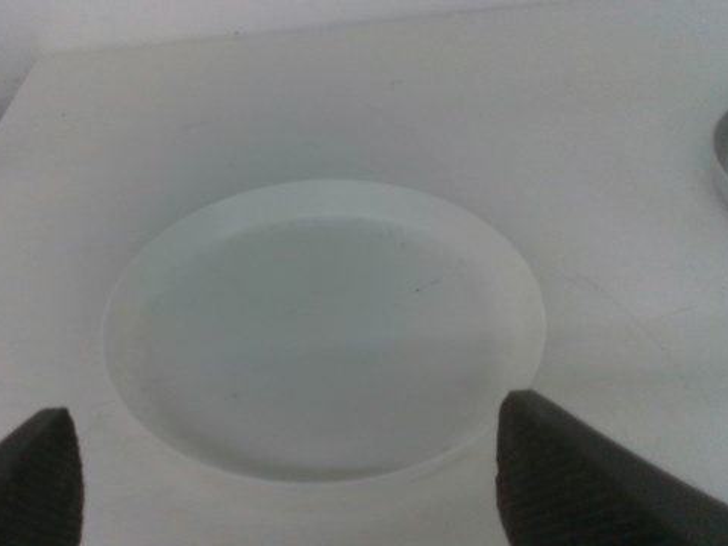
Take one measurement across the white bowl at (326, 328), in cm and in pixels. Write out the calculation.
Actual span ~ 18.5 cm
Edges: (103, 331), (543, 331)
Span in the image = 543 - 103 = 440 px
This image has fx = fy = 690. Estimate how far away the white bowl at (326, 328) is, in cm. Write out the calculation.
Depth = focal length * actual span / span in the image = 690 * 18.5 / 440 = 29.0 cm
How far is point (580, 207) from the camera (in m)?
0.36
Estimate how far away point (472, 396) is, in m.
0.27
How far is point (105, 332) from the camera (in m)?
0.30
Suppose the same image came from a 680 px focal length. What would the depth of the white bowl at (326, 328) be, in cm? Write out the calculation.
Depth = focal length * actual span / span in the image = 680 * 18.5 / 440 = 28.6 cm
